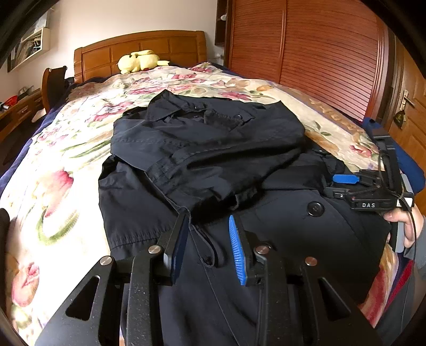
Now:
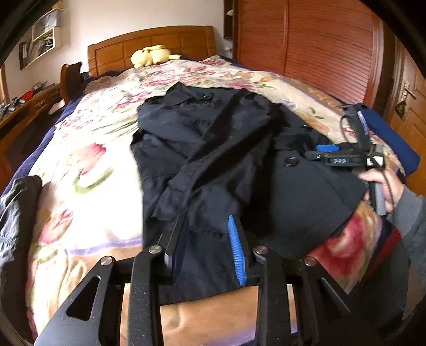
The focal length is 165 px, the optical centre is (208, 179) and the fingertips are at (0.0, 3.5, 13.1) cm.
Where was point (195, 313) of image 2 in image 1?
out of view
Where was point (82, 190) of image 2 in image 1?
[46, 240]
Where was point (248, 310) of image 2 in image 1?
out of view
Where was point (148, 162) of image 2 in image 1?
[118, 215]
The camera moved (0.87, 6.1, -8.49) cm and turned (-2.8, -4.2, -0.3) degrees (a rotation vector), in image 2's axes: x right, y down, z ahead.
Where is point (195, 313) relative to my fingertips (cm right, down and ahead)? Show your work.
In image 1: out of view, so can't triangulate
Depth by eye ≈ 11.3 cm
Right of the camera ≈ -1.2 cm
Down from the camera ≈ 12.2 cm
Offset = (right, down, depth) − fingertips = (-1.2, 12.2, 11.3) − (0.0, 3.5, 13.1) = (-1.2, 8.7, -1.8) cm
If I closed now, would that point be between the fingertips? no
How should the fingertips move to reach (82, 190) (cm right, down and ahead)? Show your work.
In image 1: (46, 240)
Lens distortion: too large to triangulate
Depth by eye ≈ 24.1 cm
Right of the camera ≈ -23.5 cm
Down from the camera ≈ 2.1 cm
Offset = (right, down, depth) − fingertips = (-23.5, 2.1, 24.1) − (0.0, 3.5, 13.1) = (-23.5, -1.4, 11.0) cm
If I closed now, would that point be between the fingertips? no
